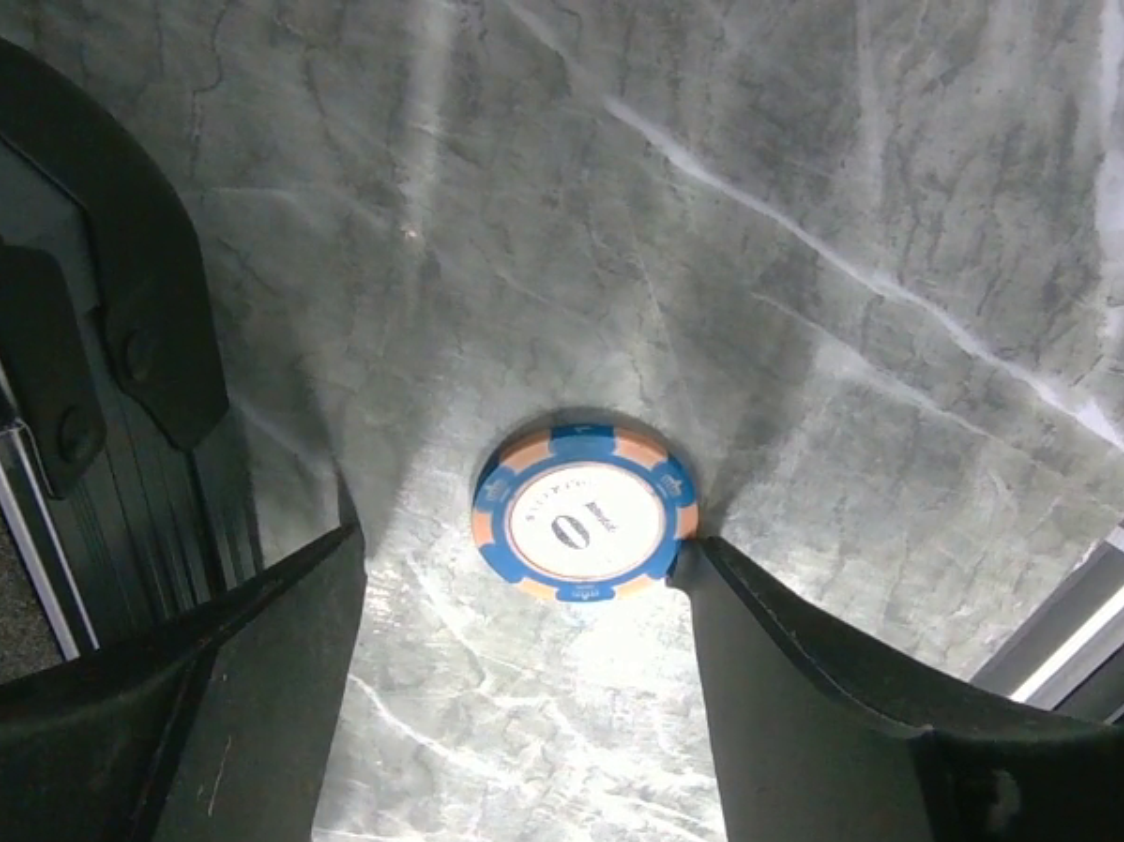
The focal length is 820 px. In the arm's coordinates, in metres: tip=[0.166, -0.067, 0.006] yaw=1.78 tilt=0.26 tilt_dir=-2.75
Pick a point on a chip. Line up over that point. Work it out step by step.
Chip: pixel (586, 505)
Spot straight below the gripper: (521, 548)
Offset right in the picture ≈ 0.012 m
Offset up in the picture ≈ 0.012 m
Picture right, in the arm's axes = (cos(yaw), sin(yaw)) = (cos(1.78), sin(1.78)) = (-0.208, 0.978)
Picture up, in the arm's axes = (-sin(yaw), cos(yaw)) = (-0.978, -0.208)
Move = offset right * picture right + offset up * picture up = 0.012 * (-0.208, 0.978) + 0.012 * (-0.978, -0.208) = (-0.014, 0.009) m
Target = tip + move = (0.166, -0.067) + (-0.014, 0.009) = (0.152, -0.058) m
Length of the move = sqrt((-0.014)^2 + 0.009^2) = 0.017 m
Lined up already (within 0.02 m)? 0.017 < 0.02, so yes
